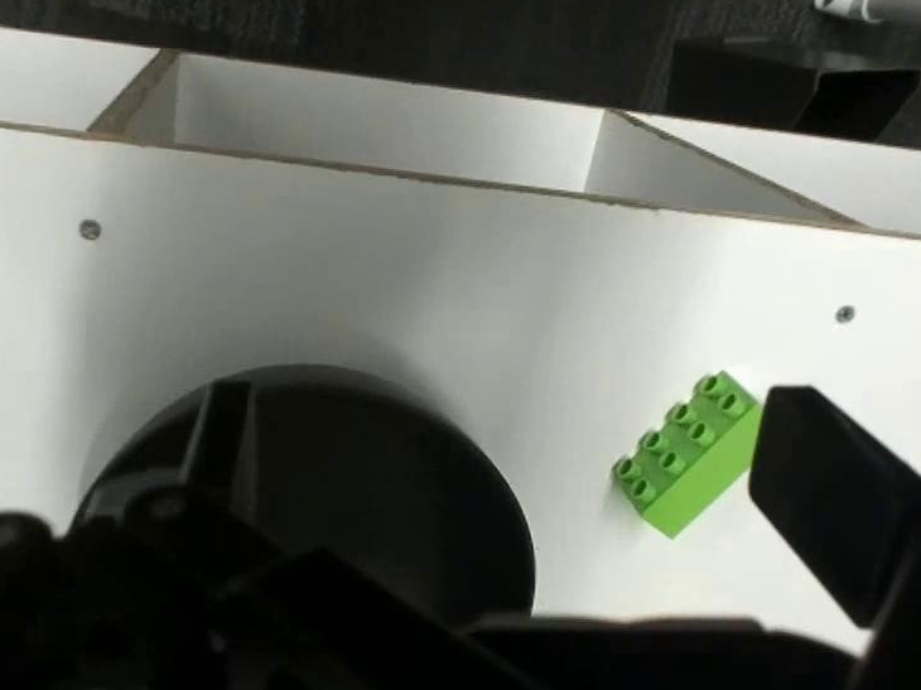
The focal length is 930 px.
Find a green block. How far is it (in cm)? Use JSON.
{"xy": [688, 450], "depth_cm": 42.0}
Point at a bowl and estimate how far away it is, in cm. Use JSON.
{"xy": [404, 476], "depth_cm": 35.1}
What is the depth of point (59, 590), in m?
0.107
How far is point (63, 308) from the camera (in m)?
0.353
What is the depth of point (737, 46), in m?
1.103
